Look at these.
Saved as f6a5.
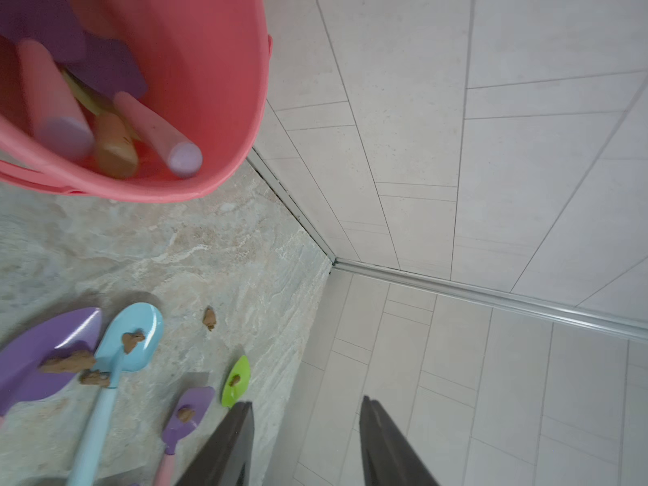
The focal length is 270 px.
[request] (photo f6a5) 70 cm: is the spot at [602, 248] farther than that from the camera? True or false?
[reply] false
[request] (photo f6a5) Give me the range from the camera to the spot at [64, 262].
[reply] approx. 25.9 cm
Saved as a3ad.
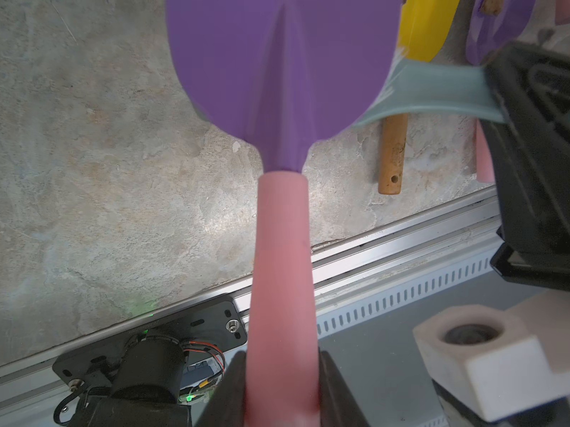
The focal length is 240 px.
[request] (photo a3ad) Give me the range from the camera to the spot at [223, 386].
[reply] approx. 7.0 cm
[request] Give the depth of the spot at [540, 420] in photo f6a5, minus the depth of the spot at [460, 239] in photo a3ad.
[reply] 27.5 cm
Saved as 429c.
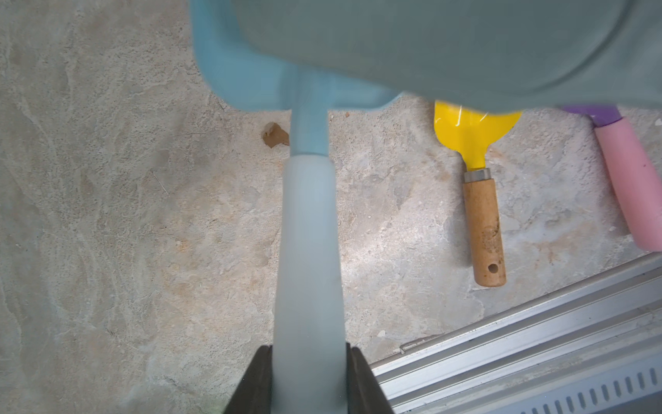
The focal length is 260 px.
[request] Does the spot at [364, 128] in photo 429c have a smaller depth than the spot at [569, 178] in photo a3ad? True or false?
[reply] false
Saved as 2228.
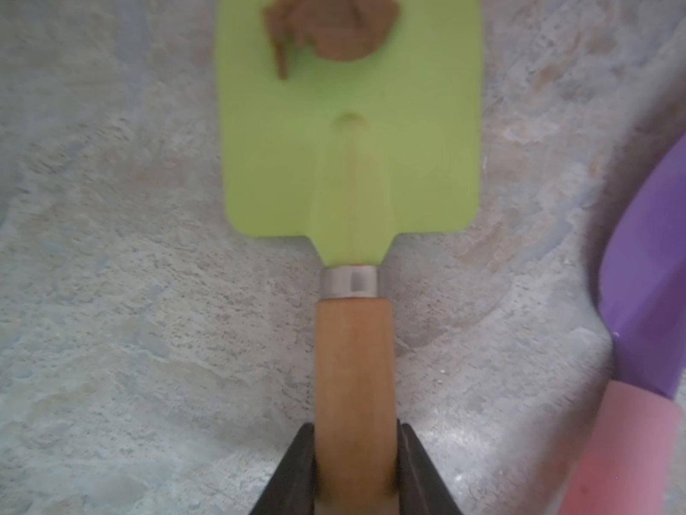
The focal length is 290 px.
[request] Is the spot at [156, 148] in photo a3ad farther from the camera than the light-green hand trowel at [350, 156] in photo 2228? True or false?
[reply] true
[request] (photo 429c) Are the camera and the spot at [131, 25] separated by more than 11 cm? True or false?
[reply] true
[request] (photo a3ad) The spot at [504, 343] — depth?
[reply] approx. 7.2 cm
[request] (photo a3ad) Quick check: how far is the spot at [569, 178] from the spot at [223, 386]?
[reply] approx. 14.4 cm
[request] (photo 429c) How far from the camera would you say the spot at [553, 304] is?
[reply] approx. 25.3 cm
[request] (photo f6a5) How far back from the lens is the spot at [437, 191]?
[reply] approx. 44.9 cm
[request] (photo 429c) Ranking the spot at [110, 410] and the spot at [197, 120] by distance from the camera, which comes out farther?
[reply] the spot at [110, 410]
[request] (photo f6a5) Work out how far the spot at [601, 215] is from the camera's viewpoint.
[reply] approx. 37.9 cm
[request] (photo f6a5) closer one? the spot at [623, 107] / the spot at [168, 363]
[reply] the spot at [623, 107]
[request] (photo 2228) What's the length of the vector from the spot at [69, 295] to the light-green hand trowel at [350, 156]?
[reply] approx. 9.9 cm
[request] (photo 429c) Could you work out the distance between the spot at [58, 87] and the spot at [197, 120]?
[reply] approx. 11.5 cm
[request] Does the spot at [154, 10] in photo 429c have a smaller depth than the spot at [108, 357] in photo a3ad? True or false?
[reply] true
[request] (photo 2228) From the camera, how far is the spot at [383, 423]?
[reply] approx. 7.3 cm
